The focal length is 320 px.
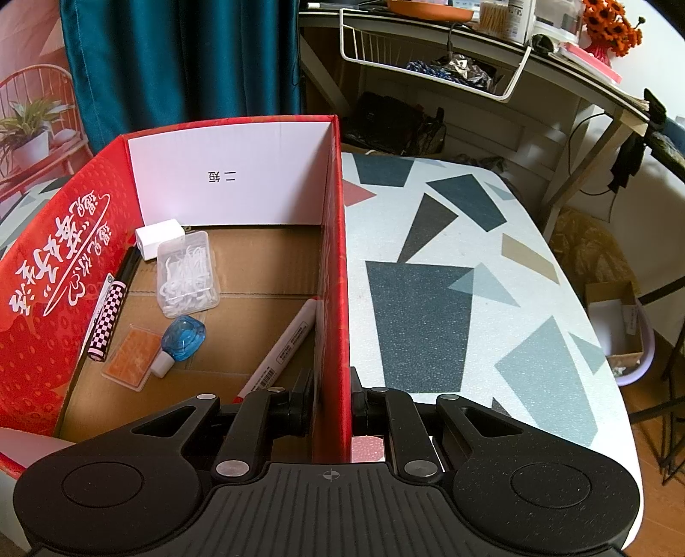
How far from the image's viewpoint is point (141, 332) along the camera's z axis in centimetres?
24.6

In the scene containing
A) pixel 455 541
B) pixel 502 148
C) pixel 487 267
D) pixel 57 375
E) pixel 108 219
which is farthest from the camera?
pixel 502 148

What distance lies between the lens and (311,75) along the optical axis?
0.698m

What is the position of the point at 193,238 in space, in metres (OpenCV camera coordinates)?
(-0.131, -0.061, 0.291)

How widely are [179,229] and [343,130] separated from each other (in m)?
0.702

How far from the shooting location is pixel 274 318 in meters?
0.263

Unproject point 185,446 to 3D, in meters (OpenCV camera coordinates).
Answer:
(-0.032, 0.033, 0.063)

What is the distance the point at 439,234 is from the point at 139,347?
0.338 metres

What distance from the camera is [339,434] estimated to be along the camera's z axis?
0.277ft

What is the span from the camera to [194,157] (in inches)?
10.96

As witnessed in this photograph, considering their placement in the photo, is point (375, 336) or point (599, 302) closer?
point (375, 336)

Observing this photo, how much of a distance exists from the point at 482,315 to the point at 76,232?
379 millimetres

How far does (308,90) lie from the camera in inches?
30.03

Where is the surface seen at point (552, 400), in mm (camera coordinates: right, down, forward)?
(201, 89, 226)

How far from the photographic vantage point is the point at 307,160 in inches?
11.30

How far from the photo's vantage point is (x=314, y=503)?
4.8 cm

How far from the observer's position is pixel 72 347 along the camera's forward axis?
0.207 m

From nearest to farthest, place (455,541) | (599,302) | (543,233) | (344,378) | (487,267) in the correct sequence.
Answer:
(455,541)
(344,378)
(487,267)
(599,302)
(543,233)

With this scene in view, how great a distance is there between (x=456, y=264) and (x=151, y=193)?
0.343 metres

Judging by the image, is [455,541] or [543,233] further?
[543,233]

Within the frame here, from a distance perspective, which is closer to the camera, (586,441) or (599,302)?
(586,441)

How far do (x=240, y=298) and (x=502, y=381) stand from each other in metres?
0.239

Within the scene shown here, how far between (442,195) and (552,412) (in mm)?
324
